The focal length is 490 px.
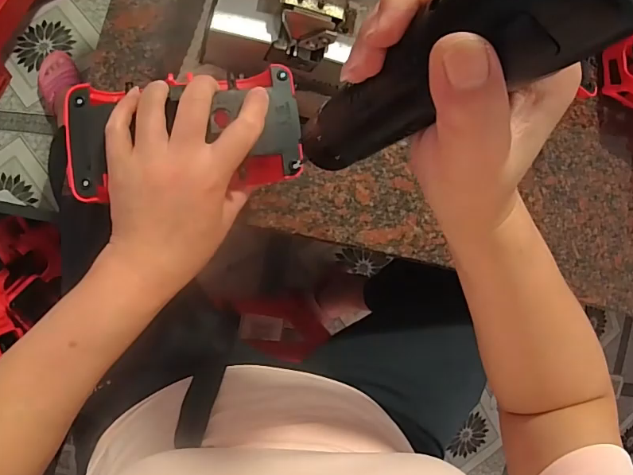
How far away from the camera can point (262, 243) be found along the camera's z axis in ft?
3.46

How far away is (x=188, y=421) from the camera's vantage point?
0.34m

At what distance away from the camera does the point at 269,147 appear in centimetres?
32.0

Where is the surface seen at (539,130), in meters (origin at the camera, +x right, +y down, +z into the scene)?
(0.079, -0.039, 0.157)

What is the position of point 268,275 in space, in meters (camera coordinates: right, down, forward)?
(-0.106, 0.084, 1.088)

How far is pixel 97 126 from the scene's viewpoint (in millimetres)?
286

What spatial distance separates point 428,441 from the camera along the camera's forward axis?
0.51 meters

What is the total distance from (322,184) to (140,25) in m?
0.21

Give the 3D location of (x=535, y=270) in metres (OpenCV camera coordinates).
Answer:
(0.113, 0.014, 0.233)

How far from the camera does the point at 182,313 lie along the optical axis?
0.49 m

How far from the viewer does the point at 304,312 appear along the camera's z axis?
0.92 meters

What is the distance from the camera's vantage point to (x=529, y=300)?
23.8 cm

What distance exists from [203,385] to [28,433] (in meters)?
0.16

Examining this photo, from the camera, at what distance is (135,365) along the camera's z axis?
42.6cm
